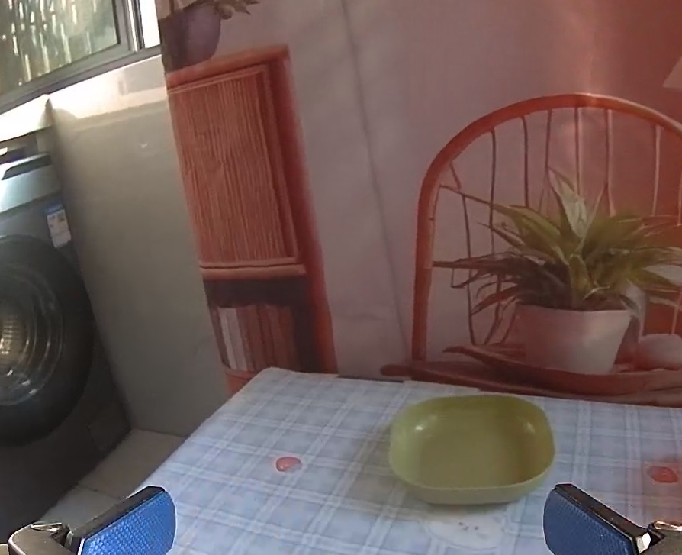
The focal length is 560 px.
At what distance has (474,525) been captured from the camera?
1.353 ft

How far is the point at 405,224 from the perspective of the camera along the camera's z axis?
26.92 inches

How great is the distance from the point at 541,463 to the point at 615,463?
8.0 cm

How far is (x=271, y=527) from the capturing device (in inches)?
17.30

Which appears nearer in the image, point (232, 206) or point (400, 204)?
point (400, 204)

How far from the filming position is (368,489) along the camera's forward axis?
47.5cm

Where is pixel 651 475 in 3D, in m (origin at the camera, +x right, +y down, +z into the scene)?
(0.274, 0.167, 0.425)

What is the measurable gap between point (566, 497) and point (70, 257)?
145.1 cm

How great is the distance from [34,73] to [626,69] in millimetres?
1740

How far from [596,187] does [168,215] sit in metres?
0.96

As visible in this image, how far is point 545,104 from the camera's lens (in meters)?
0.57

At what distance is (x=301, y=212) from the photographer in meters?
0.72

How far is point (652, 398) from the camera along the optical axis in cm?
63.1

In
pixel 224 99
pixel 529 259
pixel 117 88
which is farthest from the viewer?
pixel 117 88

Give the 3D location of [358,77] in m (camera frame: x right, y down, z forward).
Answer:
(0.019, -0.235, 0.641)

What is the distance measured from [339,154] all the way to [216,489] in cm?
40.7

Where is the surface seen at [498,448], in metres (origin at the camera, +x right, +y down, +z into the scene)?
(0.146, 0.156, 0.498)

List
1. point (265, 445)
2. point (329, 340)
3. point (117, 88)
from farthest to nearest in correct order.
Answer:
point (117, 88) > point (329, 340) > point (265, 445)

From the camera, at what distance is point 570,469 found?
45.8cm

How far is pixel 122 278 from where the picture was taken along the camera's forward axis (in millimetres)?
1383

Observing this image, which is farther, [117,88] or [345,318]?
[117,88]

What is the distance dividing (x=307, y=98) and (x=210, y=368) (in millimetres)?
873

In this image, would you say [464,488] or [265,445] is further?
[265,445]
